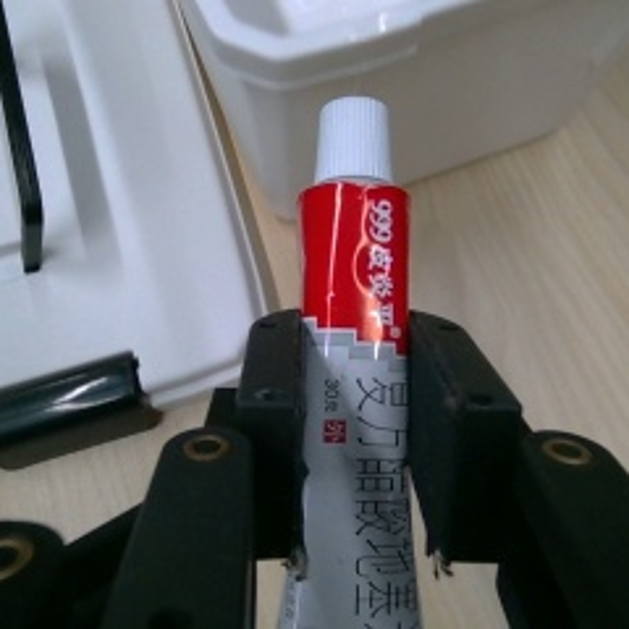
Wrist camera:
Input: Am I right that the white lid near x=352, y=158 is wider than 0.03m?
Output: no
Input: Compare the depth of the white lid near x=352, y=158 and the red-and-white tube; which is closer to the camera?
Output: the red-and-white tube
